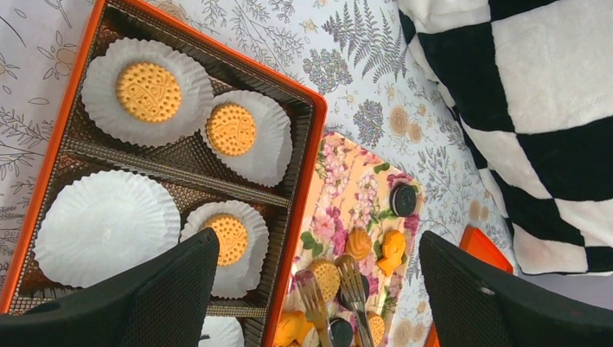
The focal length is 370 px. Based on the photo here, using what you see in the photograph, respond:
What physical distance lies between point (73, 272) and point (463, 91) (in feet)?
1.58

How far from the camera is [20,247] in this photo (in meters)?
0.23

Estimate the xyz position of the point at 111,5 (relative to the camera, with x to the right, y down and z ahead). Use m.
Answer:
(-0.134, -0.115, 0.266)

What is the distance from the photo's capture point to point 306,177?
0.36m

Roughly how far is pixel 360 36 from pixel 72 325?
0.47 m

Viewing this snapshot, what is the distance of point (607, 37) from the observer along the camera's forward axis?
1.225 ft

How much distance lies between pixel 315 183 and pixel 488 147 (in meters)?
0.29

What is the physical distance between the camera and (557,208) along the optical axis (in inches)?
21.83

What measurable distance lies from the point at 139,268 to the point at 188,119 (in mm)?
242

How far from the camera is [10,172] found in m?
0.27

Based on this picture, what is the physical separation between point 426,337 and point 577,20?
47.9 cm

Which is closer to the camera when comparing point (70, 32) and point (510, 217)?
point (70, 32)

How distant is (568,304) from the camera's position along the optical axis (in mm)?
73

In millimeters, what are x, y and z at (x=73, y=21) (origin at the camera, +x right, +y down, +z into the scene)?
(-173, -113, 288)

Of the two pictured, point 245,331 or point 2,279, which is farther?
point 245,331

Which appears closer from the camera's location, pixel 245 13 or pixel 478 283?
pixel 478 283

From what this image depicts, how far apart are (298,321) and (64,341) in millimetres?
362

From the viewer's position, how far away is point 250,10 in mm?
377

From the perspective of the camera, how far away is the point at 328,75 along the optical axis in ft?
1.44

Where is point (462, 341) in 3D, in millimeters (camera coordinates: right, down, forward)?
(45, 48, 102)

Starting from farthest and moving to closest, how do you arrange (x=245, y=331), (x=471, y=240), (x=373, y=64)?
(x=471, y=240) > (x=373, y=64) > (x=245, y=331)

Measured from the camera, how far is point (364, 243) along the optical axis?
45.7 cm

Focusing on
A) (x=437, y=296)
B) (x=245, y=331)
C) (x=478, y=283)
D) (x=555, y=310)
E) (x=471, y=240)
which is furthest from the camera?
(x=471, y=240)
